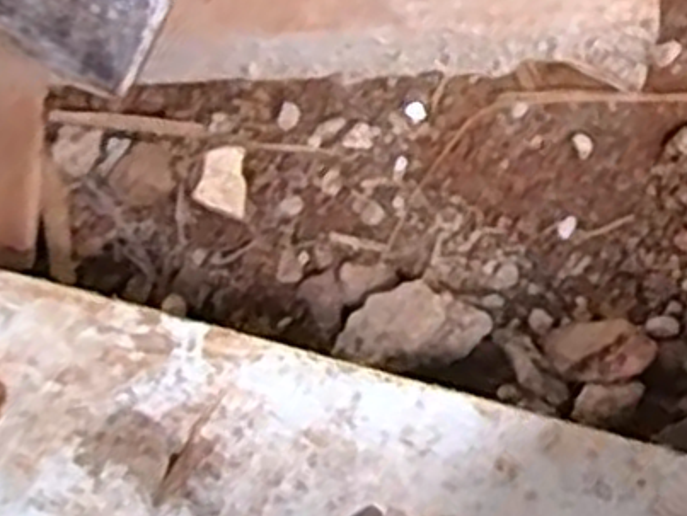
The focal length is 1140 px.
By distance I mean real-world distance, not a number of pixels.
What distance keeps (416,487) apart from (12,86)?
0.175 meters

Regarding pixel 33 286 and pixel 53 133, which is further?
pixel 53 133

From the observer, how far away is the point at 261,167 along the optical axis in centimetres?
35.1

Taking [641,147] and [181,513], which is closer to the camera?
[181,513]

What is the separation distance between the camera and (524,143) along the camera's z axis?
34.3 centimetres

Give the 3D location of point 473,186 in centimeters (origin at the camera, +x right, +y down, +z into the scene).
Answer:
(3.9, -2.2, 34.2)

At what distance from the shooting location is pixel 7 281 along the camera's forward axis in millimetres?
299

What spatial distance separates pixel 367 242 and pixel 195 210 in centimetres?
5.3

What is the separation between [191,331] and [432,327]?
0.067 metres

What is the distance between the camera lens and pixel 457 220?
13.32 inches

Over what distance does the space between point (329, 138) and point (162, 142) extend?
5.0 centimetres

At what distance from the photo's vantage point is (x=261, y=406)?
28.6 centimetres

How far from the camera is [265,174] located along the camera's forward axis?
0.350 meters

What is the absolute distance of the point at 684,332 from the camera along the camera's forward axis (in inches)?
12.70

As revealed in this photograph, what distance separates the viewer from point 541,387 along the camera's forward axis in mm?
316

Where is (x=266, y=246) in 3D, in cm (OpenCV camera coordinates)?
(-2.3, -0.4, 34.5)

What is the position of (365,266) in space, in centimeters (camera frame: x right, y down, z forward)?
(0.7, 0.2, 33.7)

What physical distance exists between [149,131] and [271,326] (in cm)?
7.0

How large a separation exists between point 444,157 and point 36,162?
0.122 m

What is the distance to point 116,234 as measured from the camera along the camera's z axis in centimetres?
34.9

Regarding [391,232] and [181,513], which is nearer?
[181,513]
